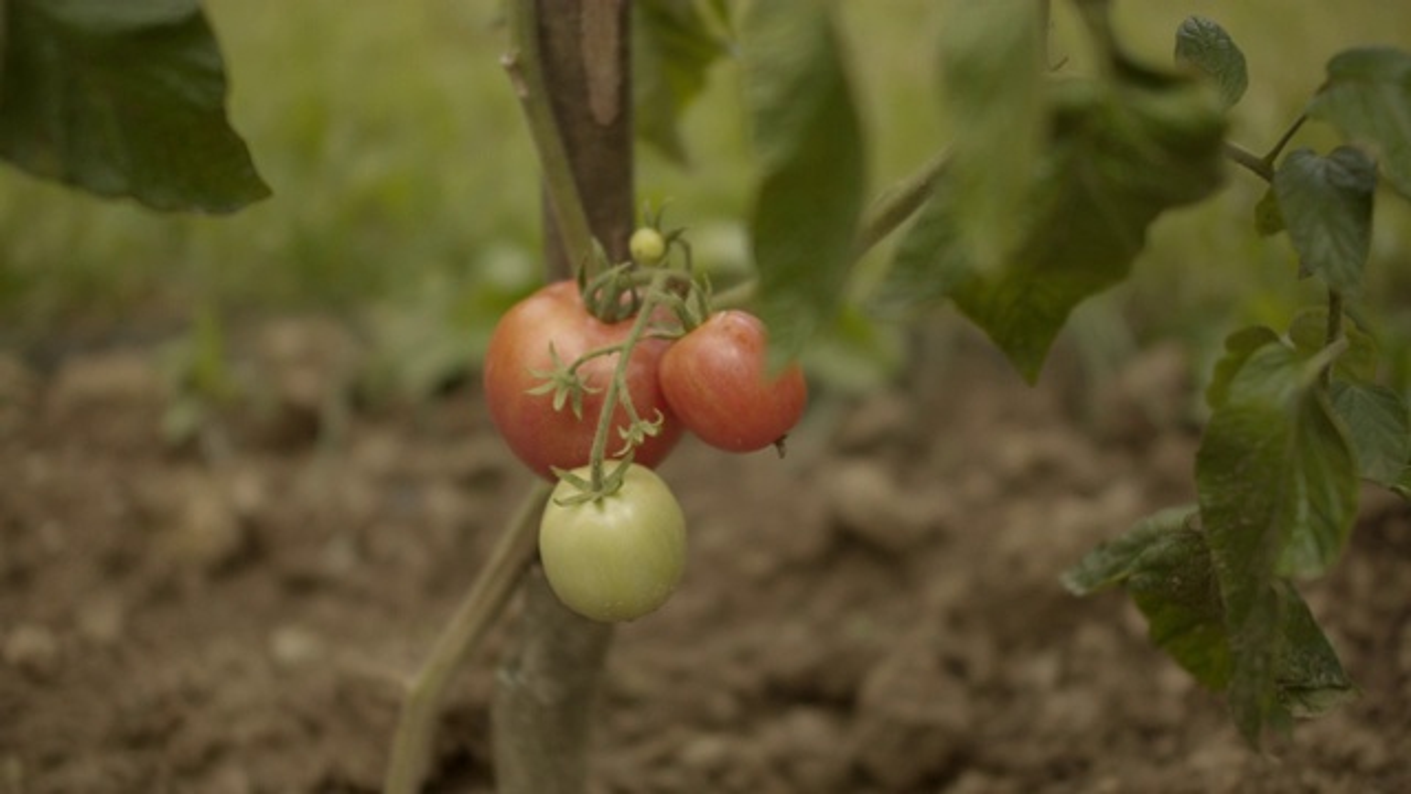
What's the span of the tomato stem seen at <620, 380> along its longest direction?
A) 14.5 cm B) 8.3 cm
-> B) 8.3 cm
How wide does the tomato cluster seen at <664, 404> measure?
A) 7.1 cm B) 10.6 cm C) 15.8 cm
-> B) 10.6 cm
Let's figure out how wide the green unripe tomato seen at <614, 548> is.
A) 8.9 cm B) 5.3 cm C) 14.8 cm
-> B) 5.3 cm
What width must the gripper clear to close on the red tomato seen at <569, 342>?
A) 11.8 cm B) 7.9 cm C) 5.3 cm
-> B) 7.9 cm
In the real world, how long is the green leaf seen at <1271, 510>?
A) 13.2 cm B) 9.3 cm
-> A) 13.2 cm
How wide do my fingers need to spread to hold the tomato stem seen at <620, 380>? [centimeters]
-> 0.4 cm.
Can you estimate how wide the green leaf seen at <1271, 510> actually is?
A) 5.2 cm B) 1.4 cm C) 9.8 cm D) 2.7 cm
-> A) 5.2 cm
